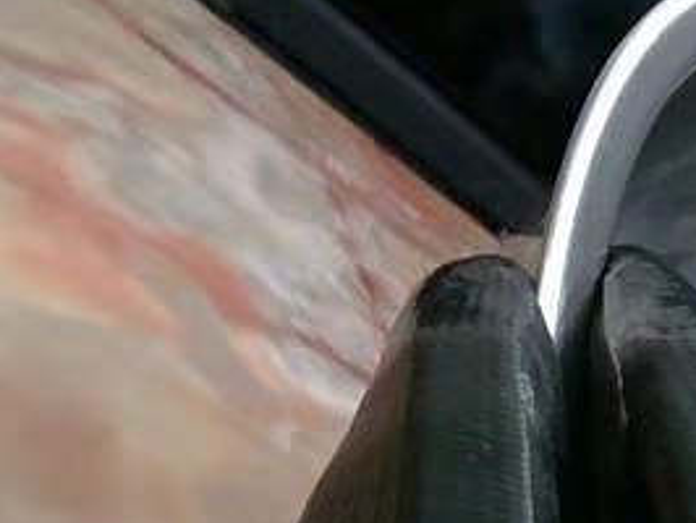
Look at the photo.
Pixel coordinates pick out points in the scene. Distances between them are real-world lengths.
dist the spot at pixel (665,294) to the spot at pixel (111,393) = 31.4 cm.
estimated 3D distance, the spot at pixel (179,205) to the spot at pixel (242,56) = 27.6 cm.
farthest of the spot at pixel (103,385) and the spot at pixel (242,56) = The spot at pixel (242,56).
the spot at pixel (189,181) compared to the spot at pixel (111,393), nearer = The spot at pixel (111,393).
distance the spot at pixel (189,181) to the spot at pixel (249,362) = 13.2 cm.
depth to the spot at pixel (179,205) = 51.8 cm.
